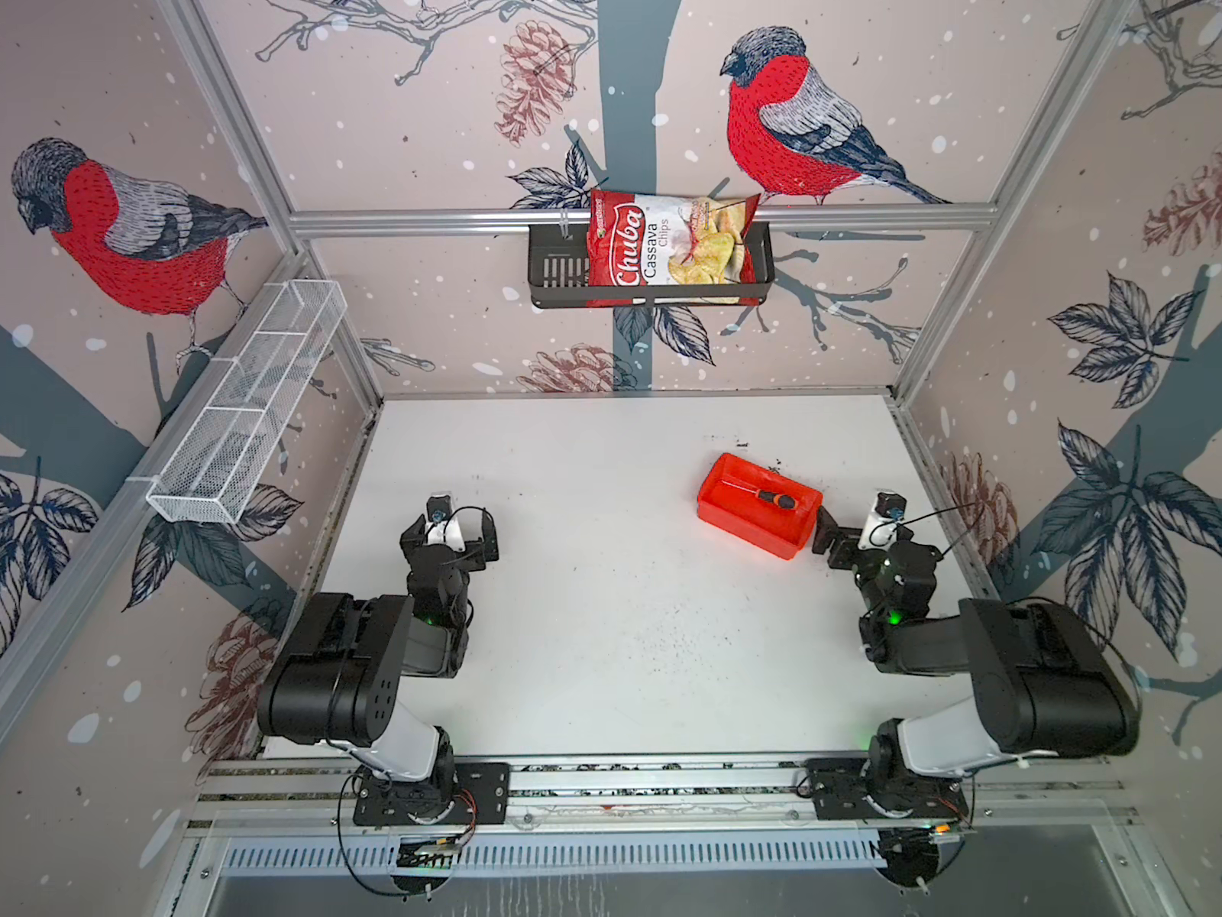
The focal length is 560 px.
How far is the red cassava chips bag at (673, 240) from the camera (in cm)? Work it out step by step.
Physical size: about 13.4 cm
Endpoints: (673, 195), (673, 284)
Size in the image = 284 - 195 = 89 px
Depth = focal length * physical size / size in the image = 560 * 13.4 / 89 = 84.3 cm
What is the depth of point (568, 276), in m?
0.955
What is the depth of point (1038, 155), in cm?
85.2
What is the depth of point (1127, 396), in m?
0.717
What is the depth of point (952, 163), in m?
0.894
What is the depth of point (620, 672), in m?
0.861
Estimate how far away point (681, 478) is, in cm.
105.3
